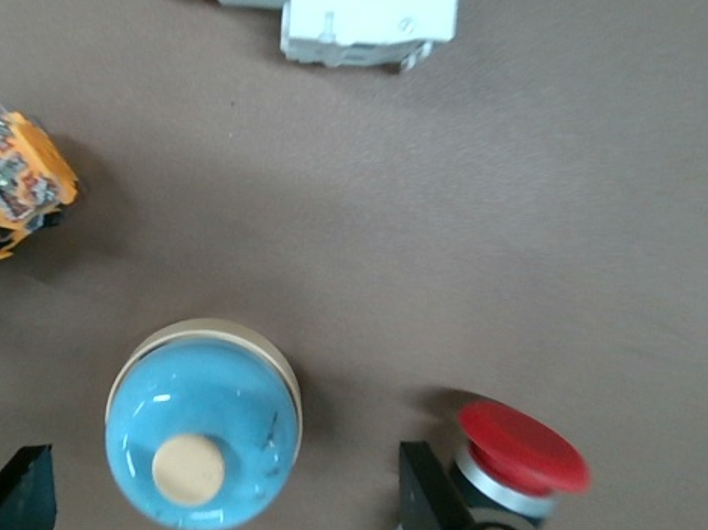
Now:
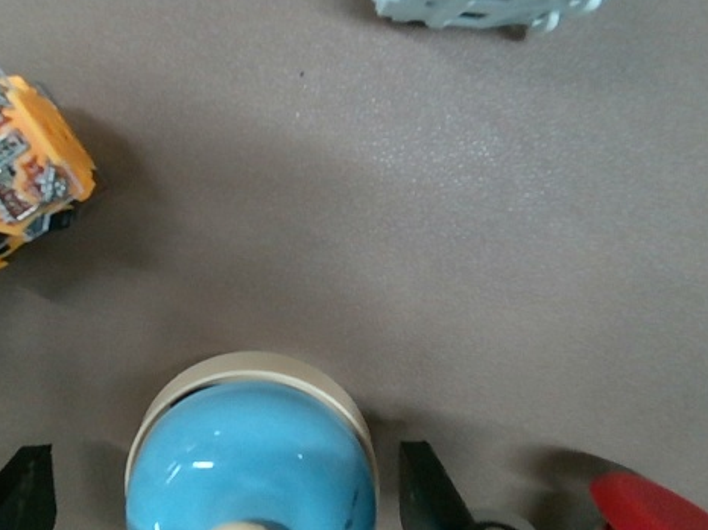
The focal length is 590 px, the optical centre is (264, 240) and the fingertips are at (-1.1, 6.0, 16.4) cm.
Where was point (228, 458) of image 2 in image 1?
[181, 392]
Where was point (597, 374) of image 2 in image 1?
[471, 328]
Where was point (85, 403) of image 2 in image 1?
[75, 362]
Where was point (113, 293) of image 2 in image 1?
[94, 276]
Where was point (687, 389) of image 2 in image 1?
[541, 338]
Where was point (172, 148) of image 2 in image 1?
[136, 162]
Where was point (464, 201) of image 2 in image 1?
[361, 197]
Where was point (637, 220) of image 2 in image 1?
[493, 208]
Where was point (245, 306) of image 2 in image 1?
[197, 283]
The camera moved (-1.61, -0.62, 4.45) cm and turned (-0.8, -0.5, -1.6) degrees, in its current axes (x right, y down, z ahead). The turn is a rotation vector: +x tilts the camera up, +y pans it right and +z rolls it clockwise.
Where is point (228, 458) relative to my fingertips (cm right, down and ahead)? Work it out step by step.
In image 1: (181, 392)
Lens distortion: small
With the camera's turn undone = (181, 392) rotated by (0.8, 0.5, 1.6) degrees = (182, 381)
Disparity in y = 381 - 458 = -77 px
Pixels from centre = 381 - 240 = 141 px
Depth = (focal length · move down - pixels from centre · move ahead) / disparity = (590 · (-0.62) - 141 · 4.45) / (-77) = (-365.8 - 627.45) / (-77) = -993.25 / (-77) = 12.9 cm
Right of the camera = (x - centre x) · depth / focal length = (228 - 264) · 12.9 / 590 = -0.8 cm
Down from the camera = (y - centre y) · depth / focal length = (458 - 240) · 12.9 / 590 = 4.8 cm
From the fingertips = (right, down, depth) - fingertips = (-0.8, 4.8, 12.9) - (-1.1, 6.0, 16.4) = (0.3, -1.2, -3.5) cm
Would the fingertips close on that exact spot? maybe
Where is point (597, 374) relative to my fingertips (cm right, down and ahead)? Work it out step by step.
In image 1: (471, 328)
Lens distortion: small
With the camera's turn undone = (471, 328) rotated by (0.8, 0.5, 1.6) degrees = (474, 326)
Disparity in x = 474 - 597 = -123 px
Pixels from centre = 474 - 264 = 210 px
Depth = (focal length · move right - pixels from centre · move ahead) / disparity = (590 · (-1.61) - 210 · 4.45) / (-123) = (-949.9 - 934.5) / (-123) = -1884.4 / (-123) = 15.3 cm
Right of the camera = (x - centre x) · depth / focal length = (597 - 264) · 15.3 / 590 = 8.6 cm
Down from the camera = (y - centre y) · depth / focal length = (374 - 240) · 15.3 / 590 = 3.5 cm
From the fingertips = (right, down, depth) - fingertips = (8.6, 3.5, 15.3) - (-1.1, 6.0, 16.4) = (9.7, -2.5, -1.1) cm
Would the fingertips close on that exact spot? no
